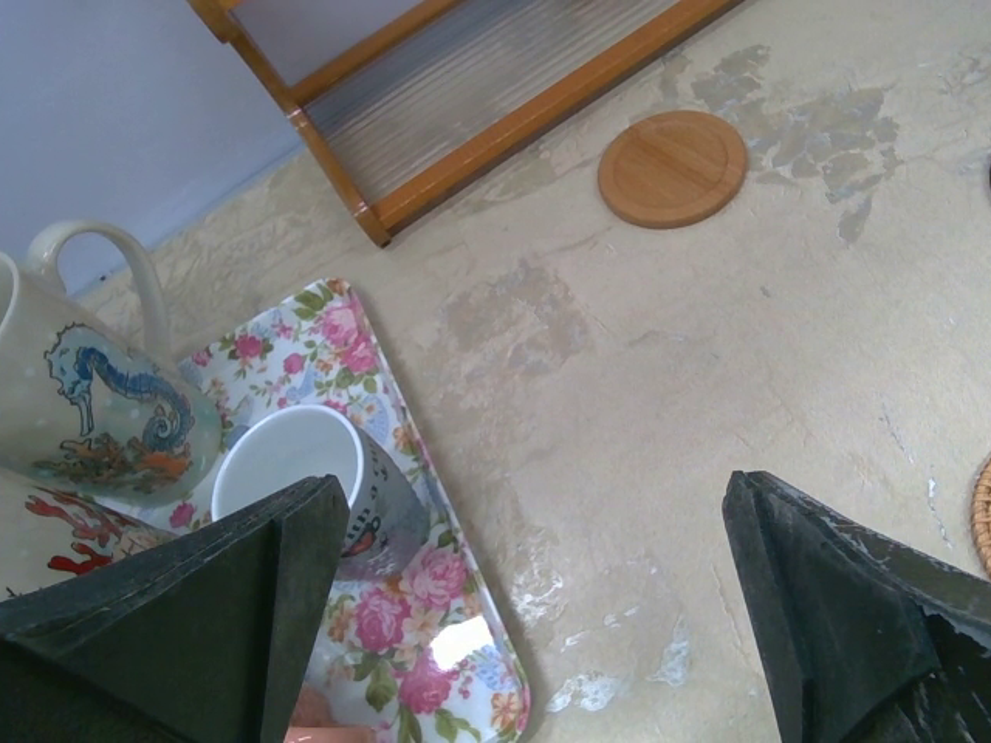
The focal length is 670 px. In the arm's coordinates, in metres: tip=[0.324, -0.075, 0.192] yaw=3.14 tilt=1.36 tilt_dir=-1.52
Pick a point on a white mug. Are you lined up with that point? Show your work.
White mug: at (8, 534)
Going straight down, the gripper lands at: (657, 625)
Offset right in the image: about -0.215 m
Offset up in the image: about 0.018 m
Image right, in the arm's axes = (cos(yaw), sin(yaw)) = (cos(3.14), sin(3.14)) = (-1.000, 0.002)
Image up, in the arm's axes = (-sin(yaw), cos(yaw)) = (-0.002, -1.000)
Move = offset right * image right + offset up * image up = -0.215 * (-1.000, 0.002) + 0.018 * (-0.002, -1.000) = (0.215, -0.018) m
Goal = tip + move = (0.324, -0.075) + (0.215, -0.018) = (0.539, -0.093) m
Distance to move = sqrt(0.215^2 + (-0.018)^2) = 0.216 m
Lined up (within 0.02 m)? 0.216 >= 0.02, so no
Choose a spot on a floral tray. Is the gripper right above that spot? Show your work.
Floral tray: at (414, 672)
Going straight down, the gripper lands at: (657, 625)
Offset right in the image: about -0.114 m
Offset up in the image: about -0.016 m
Image right, in the arm's axes = (cos(yaw), sin(yaw)) = (cos(3.14), sin(3.14)) = (-1.000, 0.002)
Image up, in the arm's axes = (-sin(yaw), cos(yaw)) = (-0.002, -1.000)
Move = offset right * image right + offset up * image up = -0.114 * (-1.000, 0.002) + (-0.016) * (-0.002, -1.000) = (0.114, 0.016) m
Goal = tip + move = (0.324, -0.075) + (0.114, 0.016) = (0.438, -0.059) m
Distance to move = sqrt(0.114^2 + 0.016^2) = 0.115 m
Lined up (within 0.02 m)? 0.115 >= 0.02, so no
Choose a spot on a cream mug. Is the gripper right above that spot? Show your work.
Cream mug: at (34, 393)
Going straight down, the gripper lands at: (657, 625)
Offset right in the image: about -0.250 m
Offset up in the image: about 0.087 m
Image right, in the arm's axes = (cos(yaw), sin(yaw)) = (cos(3.14), sin(3.14)) = (-1.000, 0.002)
Image up, in the arm's axes = (-sin(yaw), cos(yaw)) = (-0.002, -1.000)
Move = offset right * image right + offset up * image up = -0.250 * (-1.000, 0.002) + 0.087 * (-0.002, -1.000) = (0.250, -0.087) m
Goal = tip + move = (0.324, -0.075) + (0.250, -0.087) = (0.574, -0.162) m
Distance to move = sqrt(0.250^2 + (-0.087)^2) = 0.265 m
Lined up (within 0.02 m)? 0.265 >= 0.02, so no
